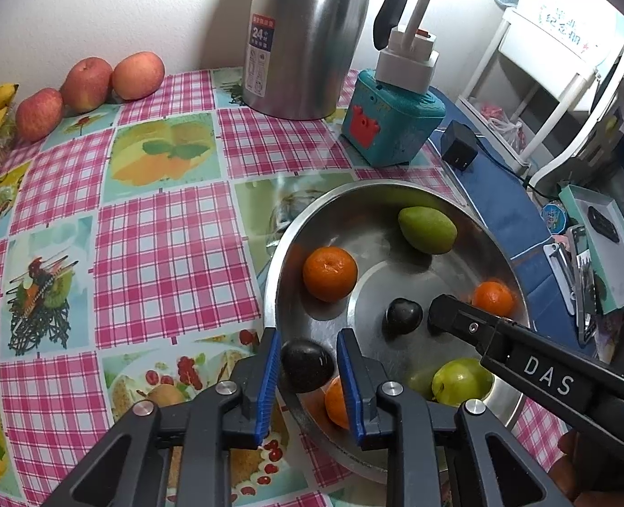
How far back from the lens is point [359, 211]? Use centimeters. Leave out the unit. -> 22.2
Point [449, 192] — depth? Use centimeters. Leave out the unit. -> 29.4
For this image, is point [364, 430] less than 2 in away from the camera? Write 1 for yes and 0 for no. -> 0
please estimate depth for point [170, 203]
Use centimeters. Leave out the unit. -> 20.7
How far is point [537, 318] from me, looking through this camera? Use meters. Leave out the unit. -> 0.236
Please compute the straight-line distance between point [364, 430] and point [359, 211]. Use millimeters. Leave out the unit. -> 180
